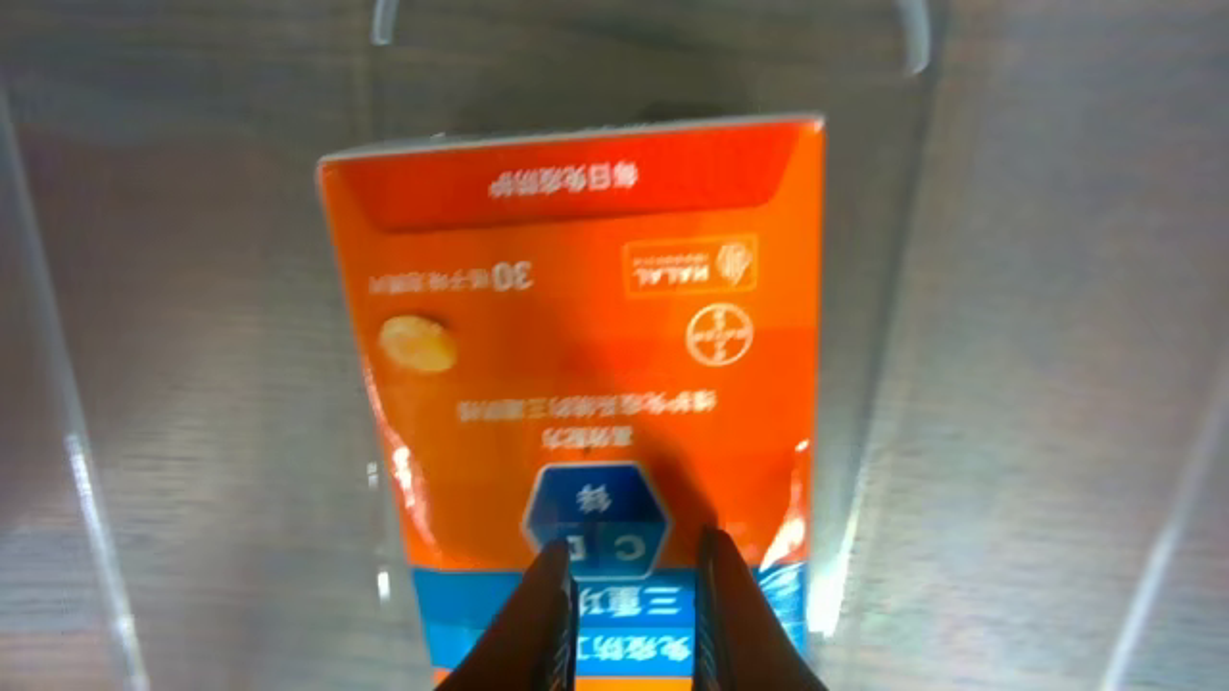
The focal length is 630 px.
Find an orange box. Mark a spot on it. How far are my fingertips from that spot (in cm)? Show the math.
Where the fingertips would meet: at (607, 572), depth ≈ 9.5 cm
Orange box: at (582, 267), depth ≈ 8.3 cm
Ahead = object depth - fingertip depth = 8.3 - 9.5 = -1.2 cm
Right of the fingertips ≈ -0.3 cm
Down from the fingertips ≈ -4.5 cm
Straight-line distance = √(ahead² + right² + down²) = √((-1.2)² + (-0.3)² + (-4.5)²) = 4.7 cm
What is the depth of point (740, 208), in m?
0.08
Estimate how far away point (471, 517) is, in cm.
9.6
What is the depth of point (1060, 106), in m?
0.12
